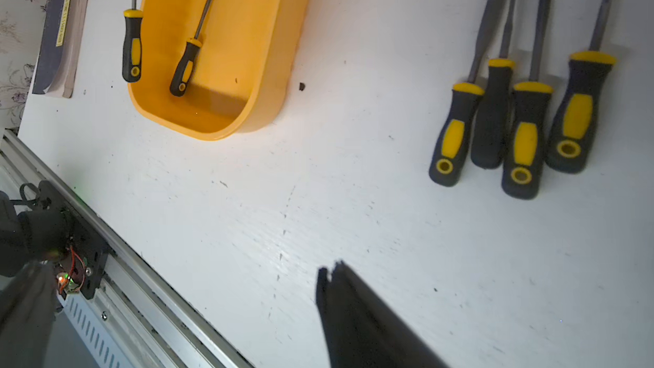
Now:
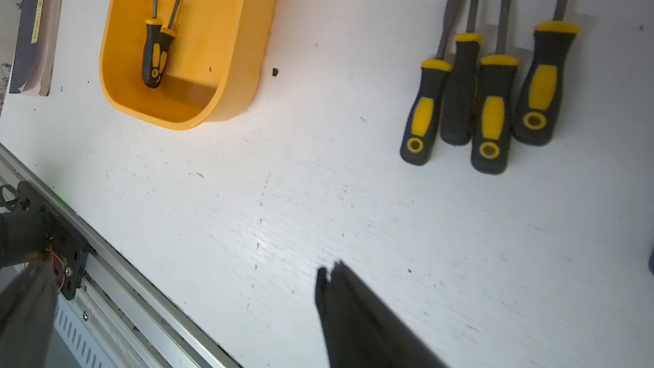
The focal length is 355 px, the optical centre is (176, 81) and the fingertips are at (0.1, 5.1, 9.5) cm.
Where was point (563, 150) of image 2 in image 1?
[596, 179]
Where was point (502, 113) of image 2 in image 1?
[535, 139]
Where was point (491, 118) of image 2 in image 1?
[524, 143]
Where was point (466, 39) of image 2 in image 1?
[499, 65]
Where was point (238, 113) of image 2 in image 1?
[264, 125]
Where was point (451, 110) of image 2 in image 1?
[482, 134]
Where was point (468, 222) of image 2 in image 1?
[497, 244]
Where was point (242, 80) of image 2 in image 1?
[270, 93]
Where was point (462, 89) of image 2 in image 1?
[493, 113]
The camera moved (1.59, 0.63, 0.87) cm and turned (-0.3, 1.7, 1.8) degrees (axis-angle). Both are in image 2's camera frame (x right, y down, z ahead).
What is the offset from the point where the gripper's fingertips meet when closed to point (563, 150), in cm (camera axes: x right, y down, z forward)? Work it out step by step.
Match in image 1: (596, 179)
Lens distortion: small, but non-square pixels can throw off triangulation
Depth ≈ 18.3 cm
Right of the camera ≈ 20.0 cm
Down from the camera ≈ 3.4 cm
From the fingertips = (right, down, depth) - fingertips = (20.0, 3.4, 18.3) - (0.1, 5.1, 9.5) = (19.9, -1.7, 8.8) cm
Would the fingertips close on that exact spot? no
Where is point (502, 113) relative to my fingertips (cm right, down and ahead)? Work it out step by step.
Match in image 1: (535, 139)
Lens distortion: small
Corrected for the turn = (535, 139) rotated by (0.3, -1.7, -1.8) degrees = (516, 125)
Parallax in x = 516 - 502 = 14 px
Pixels from centre = 516 - 176 = 340 px
Depth = (focal length · move right - pixels from centre · move ahead) / parallax = (355 · 1.59 - 340 · 0.87) / 14 = (564.45 - 295.8) / 14 = 268.65 / 14 = 19.2 cm
Right of the camera = (x - centre x) · depth / focal length = (502 - 176) · 19.2 / 355 = 17.6 cm
Down from the camera = (y - centre y) · depth / focal length = (113 - 81) · 19.2 / 355 = 1.7 cm
From the fingertips = (right, down, depth) - fingertips = (17.6, 1.7, 19.2) - (0.1, 5.1, 9.5) = (17.5, -3.4, 9.7) cm
Would the fingertips close on that exact spot? no
